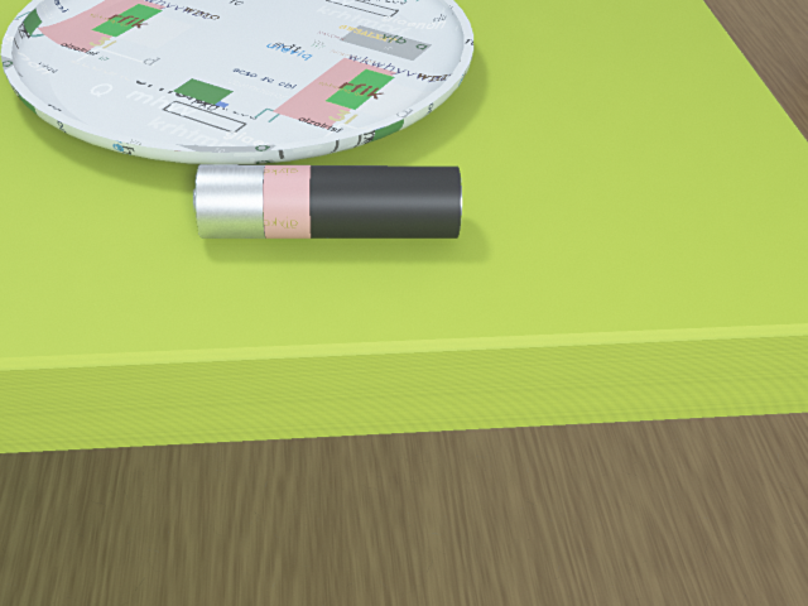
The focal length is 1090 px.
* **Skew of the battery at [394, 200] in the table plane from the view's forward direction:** 86 deg
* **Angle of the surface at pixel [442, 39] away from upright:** 64 deg
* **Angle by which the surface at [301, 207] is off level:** 65 deg
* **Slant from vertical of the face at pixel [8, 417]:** 0 deg
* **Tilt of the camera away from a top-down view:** 51 deg
